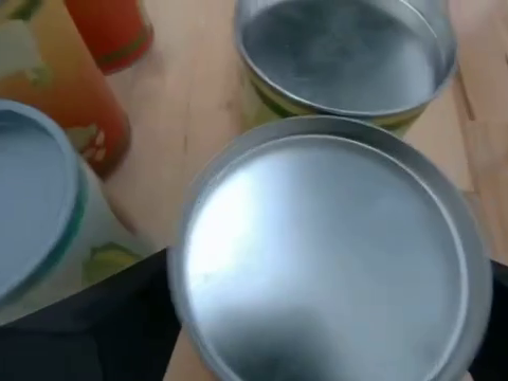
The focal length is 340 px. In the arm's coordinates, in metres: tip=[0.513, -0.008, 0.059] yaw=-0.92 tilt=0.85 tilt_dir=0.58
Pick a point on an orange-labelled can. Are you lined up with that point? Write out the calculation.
Orange-labelled can: pixel (111, 20)
Spot straight below the gripper: (316, 250)
Gap right in the image: about -0.103 m
Gap up in the image: about 0.135 m
Image right, in the arm's axes = (cos(yaw), sin(yaw)) = (cos(-0.92), sin(-0.92)) = (0.606, -0.796)
Image up, in the arm's axes = (-sin(yaw), cos(yaw)) = (0.796, 0.606)
Move = gap right * image right + gap up * image up = -0.103 * (0.606, -0.796) + 0.135 * (0.796, 0.606) = (0.045, 0.164) m
New position = tip + move = (0.513, -0.008) + (0.045, 0.164) = (0.558, 0.156) m
Distance to move = sqrt(0.045^2 + 0.164^2) = 0.170 m
Lined up (within 0.02 m)? 0.170 >= 0.02, so no
